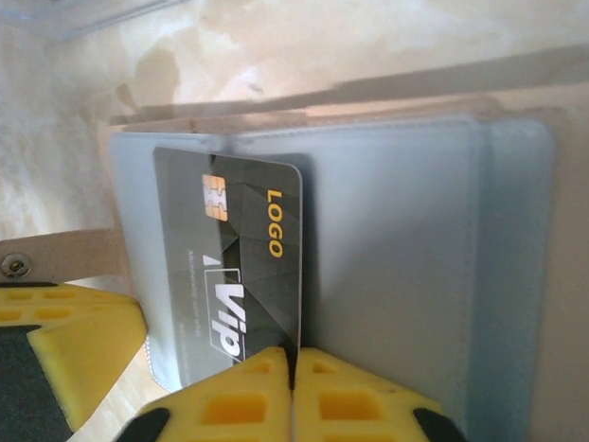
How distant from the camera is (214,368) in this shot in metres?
0.112

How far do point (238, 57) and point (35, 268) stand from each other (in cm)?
11.6

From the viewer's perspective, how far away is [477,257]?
0.063 meters

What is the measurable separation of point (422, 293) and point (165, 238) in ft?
0.263

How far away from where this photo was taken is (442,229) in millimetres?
65

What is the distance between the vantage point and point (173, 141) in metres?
0.103

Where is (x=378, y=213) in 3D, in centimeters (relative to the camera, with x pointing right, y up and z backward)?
(1.6, 0.1, -7.2)

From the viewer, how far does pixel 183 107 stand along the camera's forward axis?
0.113 m

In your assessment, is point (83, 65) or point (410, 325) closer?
point (410, 325)

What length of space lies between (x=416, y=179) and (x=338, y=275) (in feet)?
0.088

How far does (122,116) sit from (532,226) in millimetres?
134

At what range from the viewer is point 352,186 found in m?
0.074

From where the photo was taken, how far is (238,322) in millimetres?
100

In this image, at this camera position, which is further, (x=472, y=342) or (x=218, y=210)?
(x=218, y=210)

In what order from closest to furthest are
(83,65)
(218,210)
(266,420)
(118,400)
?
(266,420) < (218,210) < (83,65) < (118,400)

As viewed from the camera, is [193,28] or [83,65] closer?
[193,28]

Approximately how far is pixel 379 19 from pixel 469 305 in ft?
0.180

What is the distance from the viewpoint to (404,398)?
2.61 inches

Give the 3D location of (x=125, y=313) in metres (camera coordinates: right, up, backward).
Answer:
(-0.060, -0.033, -0.131)

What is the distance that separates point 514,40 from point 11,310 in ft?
0.483

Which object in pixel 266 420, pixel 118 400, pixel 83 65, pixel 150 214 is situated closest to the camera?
pixel 266 420

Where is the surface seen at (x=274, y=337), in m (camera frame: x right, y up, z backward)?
(-0.005, -0.029, -0.092)

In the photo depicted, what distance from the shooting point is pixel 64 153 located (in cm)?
18.0
